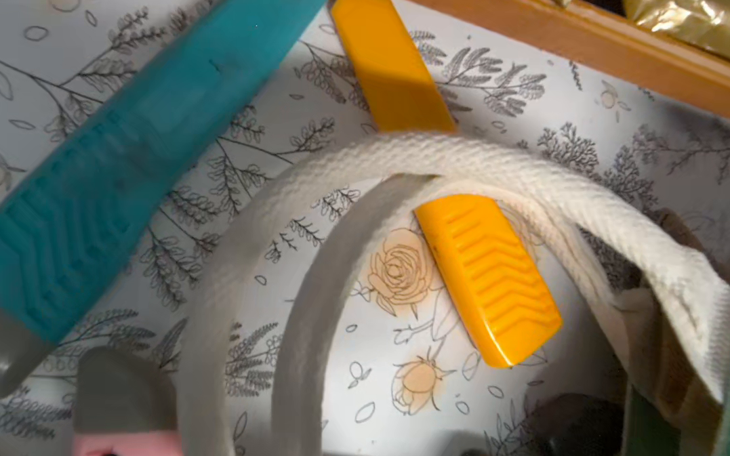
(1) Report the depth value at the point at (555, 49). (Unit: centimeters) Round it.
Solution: Close to 19cm.
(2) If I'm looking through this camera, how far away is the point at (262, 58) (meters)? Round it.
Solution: Roughly 0.14m.
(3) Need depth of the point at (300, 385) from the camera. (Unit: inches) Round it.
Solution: 4in, roughly.
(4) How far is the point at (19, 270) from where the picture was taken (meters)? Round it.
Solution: Maybe 0.10m.
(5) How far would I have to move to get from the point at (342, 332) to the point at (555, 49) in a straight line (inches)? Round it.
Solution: roughly 5in
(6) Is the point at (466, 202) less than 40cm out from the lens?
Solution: Yes
